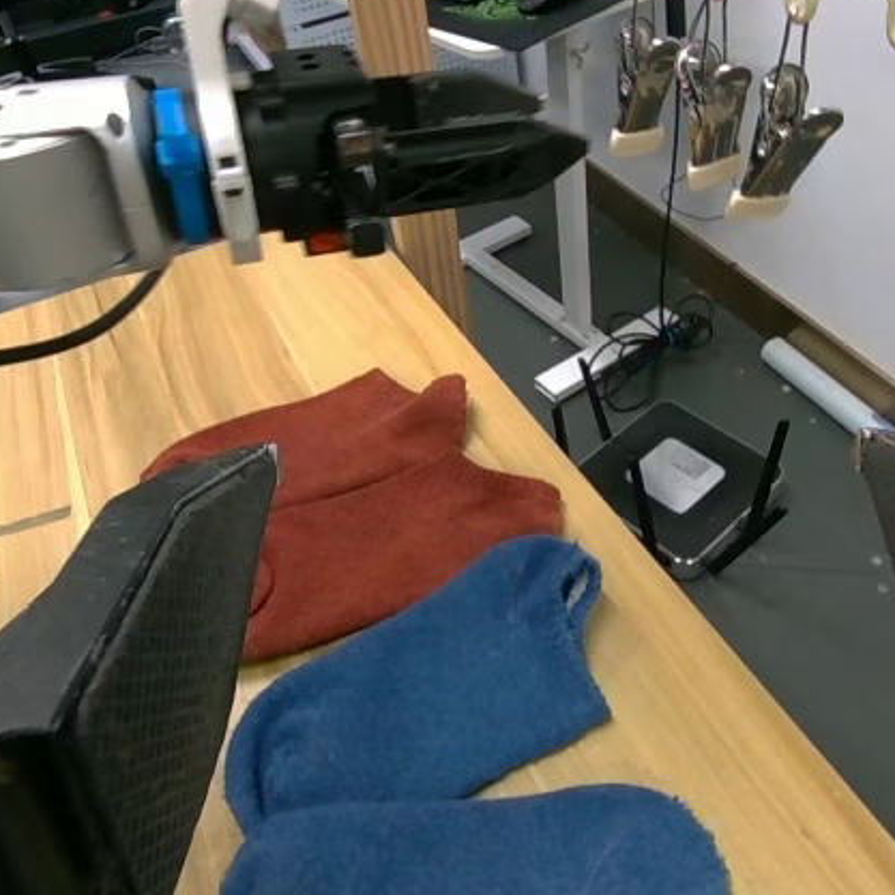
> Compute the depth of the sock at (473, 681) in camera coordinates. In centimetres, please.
34.9 cm.
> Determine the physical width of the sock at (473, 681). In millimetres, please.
78 mm.
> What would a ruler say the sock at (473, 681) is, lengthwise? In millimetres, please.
154 mm.
